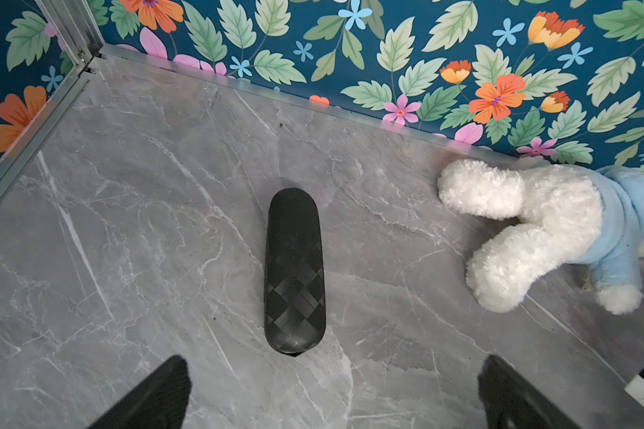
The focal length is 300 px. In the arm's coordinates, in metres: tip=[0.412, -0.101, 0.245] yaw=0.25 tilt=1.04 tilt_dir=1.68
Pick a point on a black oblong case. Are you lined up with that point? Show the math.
Black oblong case: at (296, 315)
Going straight down, the gripper lands at: (282, 388)
Gap right in the picture ≈ 0.004 m
Gap up in the picture ≈ 0.056 m
Picture right, in the arm's axes = (cos(yaw), sin(yaw)) = (cos(0.25), sin(0.25)) = (0.969, 0.247)
Picture up, in the arm's axes = (-sin(yaw), cos(yaw)) = (-0.247, 0.969)
Move = gap right × picture right + gap up × picture up = 0.004 × (0.969, 0.247) + 0.056 × (-0.247, 0.969) = (-0.010, 0.055) m
Goal = tip + move = (0.412, -0.101) + (-0.010, 0.055) = (0.402, -0.046) m
Distance to move = √((-0.010)² + 0.055²) = 0.056 m
Lined up (within 0.02 m)? 0.056 ≥ 0.02, so no
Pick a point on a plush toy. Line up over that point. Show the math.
Plush toy: at (601, 218)
Going straight down, the gripper lands at: (282, 388)
Gap right in the picture ≈ 0.332 m
Gap up in the picture ≈ 0.153 m
Picture right, in the arm's axes = (cos(yaw), sin(yaw)) = (cos(0.25), sin(0.25)) = (0.969, 0.247)
Picture up, in the arm's axes = (-sin(yaw), cos(yaw)) = (-0.247, 0.969)
Move = gap right × picture right + gap up × picture up = 0.332 × (0.969, 0.247) + 0.153 × (-0.247, 0.969) = (0.284, 0.230) m
Goal = tip + move = (0.412, -0.101) + (0.284, 0.230) = (0.696, 0.129) m
Distance to move = √(0.284² + 0.230²) = 0.365 m
Lined up before the move (within 0.02 m)? 0.365 ≥ 0.02, so no
